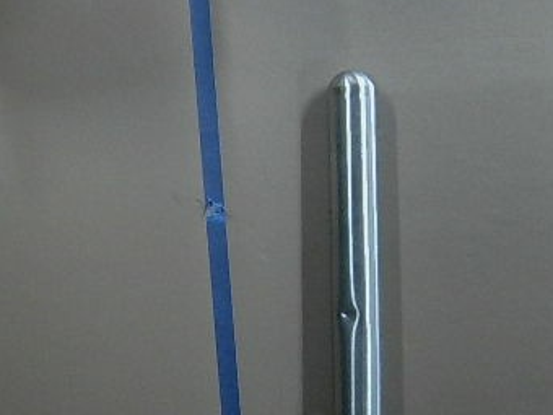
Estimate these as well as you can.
What distance is the steel muddler at (355, 285) from the camera at? Reply in plain English.
0.384 meters or so.

What's the camera's distance to the spot at (548, 155)? Reply in plain English.
0.404 meters.

Based on this photo, what's the distance between the spot at (248, 104) and the steel muddler at (355, 285)? Reply in plain English.
~0.104 meters

Is the spot at (181, 366) less than 0.5 meters out from the lens?
yep

I'd like the distance from the camera to the spot at (444, 17). Reply in plain English.
About 0.389 meters.

